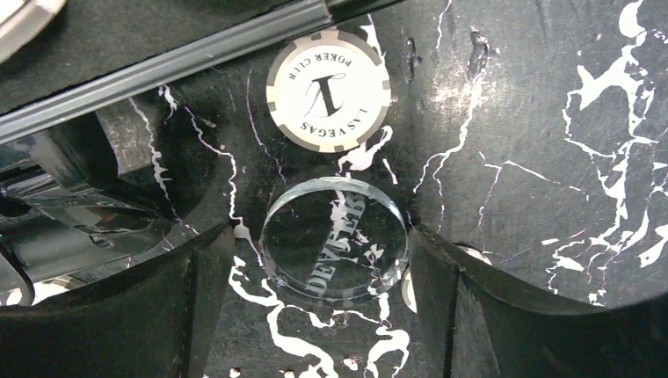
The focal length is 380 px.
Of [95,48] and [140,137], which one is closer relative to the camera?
[95,48]

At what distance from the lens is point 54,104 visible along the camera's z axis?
7.3 centimetres

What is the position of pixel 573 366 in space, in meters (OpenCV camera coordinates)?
(0.034, 0.025, 0.053)

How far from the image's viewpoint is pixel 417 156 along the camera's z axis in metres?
0.136

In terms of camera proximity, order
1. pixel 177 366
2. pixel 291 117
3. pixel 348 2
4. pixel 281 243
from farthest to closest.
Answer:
pixel 281 243 > pixel 291 117 > pixel 177 366 > pixel 348 2

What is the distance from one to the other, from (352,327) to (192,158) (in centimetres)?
10.5

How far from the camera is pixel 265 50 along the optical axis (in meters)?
0.118

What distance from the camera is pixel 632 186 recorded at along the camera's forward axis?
0.141 m

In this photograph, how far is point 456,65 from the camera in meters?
0.120

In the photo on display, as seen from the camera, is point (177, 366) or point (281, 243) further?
point (281, 243)

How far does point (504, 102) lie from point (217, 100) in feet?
0.314

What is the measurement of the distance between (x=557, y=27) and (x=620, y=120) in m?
0.042

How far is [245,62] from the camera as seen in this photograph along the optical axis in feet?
0.396

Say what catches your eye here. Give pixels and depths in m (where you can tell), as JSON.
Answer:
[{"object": "white chip", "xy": [328, 90], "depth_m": 0.122}, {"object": "clear round dealer button", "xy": [332, 240]}]

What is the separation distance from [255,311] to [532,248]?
0.123 metres

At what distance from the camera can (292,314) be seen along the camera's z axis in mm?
174

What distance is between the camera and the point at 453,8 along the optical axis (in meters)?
0.112

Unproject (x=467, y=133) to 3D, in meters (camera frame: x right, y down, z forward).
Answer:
(0.046, -0.019, 0.131)
